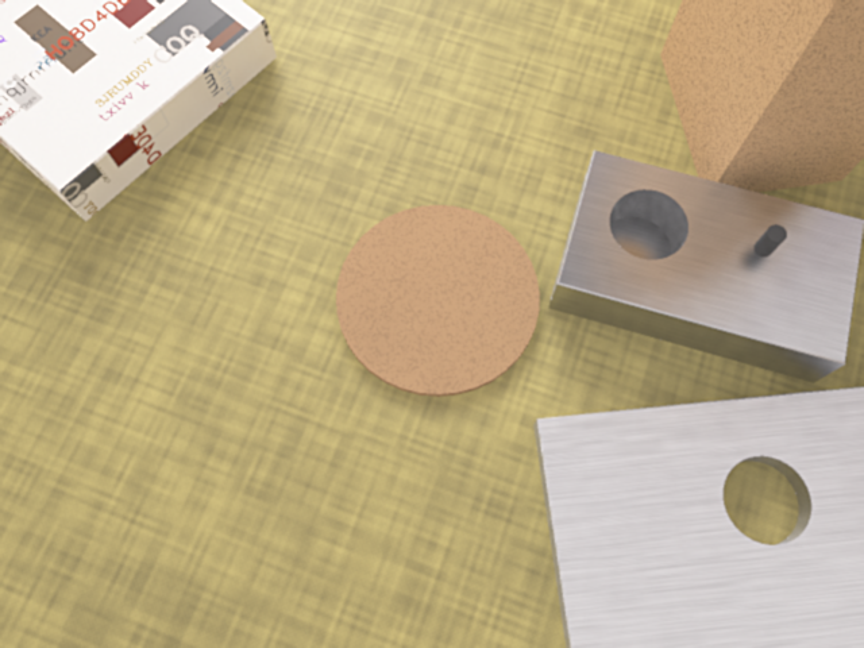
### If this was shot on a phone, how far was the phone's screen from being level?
Approx. 20 deg.

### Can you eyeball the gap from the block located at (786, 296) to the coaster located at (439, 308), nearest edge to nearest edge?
Approx. 0.4 centimetres.

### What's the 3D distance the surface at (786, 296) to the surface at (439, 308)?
Approx. 13.6 centimetres.

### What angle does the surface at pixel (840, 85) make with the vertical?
Approx. 0 deg.

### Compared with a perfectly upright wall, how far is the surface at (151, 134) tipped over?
Approx. 0 deg.

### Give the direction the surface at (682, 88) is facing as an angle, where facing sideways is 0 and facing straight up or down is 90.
Approx. 0 deg.

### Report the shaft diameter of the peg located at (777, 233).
Approx. 0.7 centimetres.

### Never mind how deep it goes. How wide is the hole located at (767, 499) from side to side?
Approx. 3.3 centimetres.

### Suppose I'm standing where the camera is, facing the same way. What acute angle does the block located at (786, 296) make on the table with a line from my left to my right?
Approx. 17 deg.

